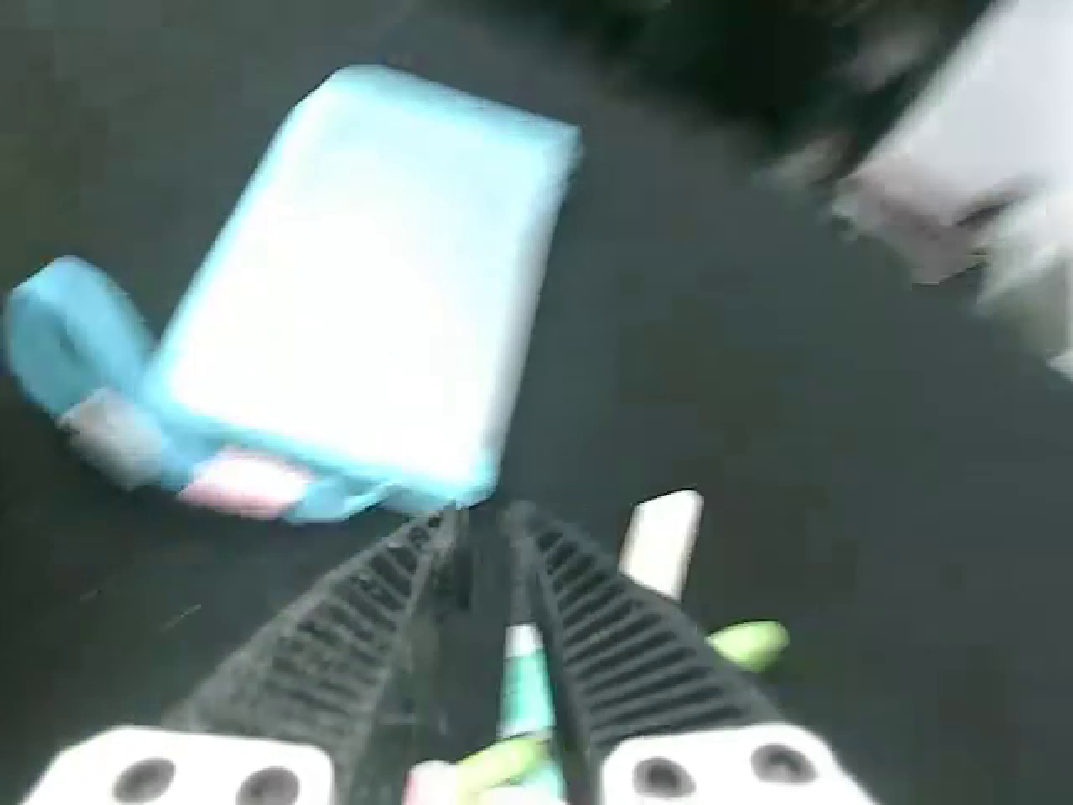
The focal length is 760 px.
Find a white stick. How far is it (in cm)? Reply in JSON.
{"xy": [663, 535], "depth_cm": 30.4}
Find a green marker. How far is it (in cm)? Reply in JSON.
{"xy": [745, 641], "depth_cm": 28.4}
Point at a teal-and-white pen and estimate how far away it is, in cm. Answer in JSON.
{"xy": [522, 680], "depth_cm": 26.4}
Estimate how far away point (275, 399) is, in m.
0.287
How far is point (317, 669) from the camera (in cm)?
8.8
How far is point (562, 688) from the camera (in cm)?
9.0
